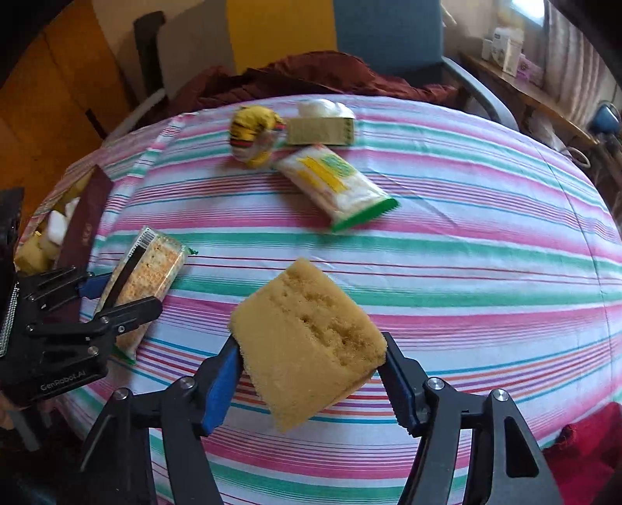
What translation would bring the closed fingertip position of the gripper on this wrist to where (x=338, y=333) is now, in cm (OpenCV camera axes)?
(1.1, -1.0, -2.9)

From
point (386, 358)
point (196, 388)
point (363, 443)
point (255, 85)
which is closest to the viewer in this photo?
point (196, 388)

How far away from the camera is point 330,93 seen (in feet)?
1.095

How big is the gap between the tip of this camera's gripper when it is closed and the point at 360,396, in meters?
0.049

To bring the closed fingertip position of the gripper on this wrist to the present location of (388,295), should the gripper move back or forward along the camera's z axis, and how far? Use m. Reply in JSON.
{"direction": "forward", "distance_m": 0.030}

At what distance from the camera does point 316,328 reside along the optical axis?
0.103 metres

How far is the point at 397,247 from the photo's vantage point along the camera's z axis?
176mm

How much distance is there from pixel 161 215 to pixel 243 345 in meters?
0.203

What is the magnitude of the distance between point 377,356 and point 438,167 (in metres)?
0.220

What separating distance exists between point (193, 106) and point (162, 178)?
1.127 ft

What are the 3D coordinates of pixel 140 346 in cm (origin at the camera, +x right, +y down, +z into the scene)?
(-14.0, 6.2, 15.5)

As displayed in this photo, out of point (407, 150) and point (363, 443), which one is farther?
point (407, 150)

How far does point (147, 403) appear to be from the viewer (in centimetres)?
6.1

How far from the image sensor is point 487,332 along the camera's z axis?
0.135 m

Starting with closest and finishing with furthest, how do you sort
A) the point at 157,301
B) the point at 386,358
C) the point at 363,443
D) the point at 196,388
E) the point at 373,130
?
the point at 196,388 < the point at 386,358 < the point at 363,443 < the point at 157,301 < the point at 373,130

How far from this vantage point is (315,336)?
10.1 cm

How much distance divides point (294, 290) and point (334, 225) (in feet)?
0.263

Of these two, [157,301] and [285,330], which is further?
[157,301]

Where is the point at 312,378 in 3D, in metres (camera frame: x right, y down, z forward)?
(0.001, 0.043, 0.091)

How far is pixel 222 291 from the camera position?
0.566ft

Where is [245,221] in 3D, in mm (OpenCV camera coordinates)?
(-56, -44, 202)

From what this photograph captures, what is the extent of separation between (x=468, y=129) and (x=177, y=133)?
0.485 metres

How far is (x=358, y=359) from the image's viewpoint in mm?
93

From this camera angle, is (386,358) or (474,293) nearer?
(386,358)

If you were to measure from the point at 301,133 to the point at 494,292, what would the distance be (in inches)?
9.16

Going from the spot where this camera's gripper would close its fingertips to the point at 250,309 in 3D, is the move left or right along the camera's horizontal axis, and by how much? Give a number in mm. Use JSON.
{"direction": "left", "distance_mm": 30}

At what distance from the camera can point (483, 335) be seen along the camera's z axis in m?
0.135
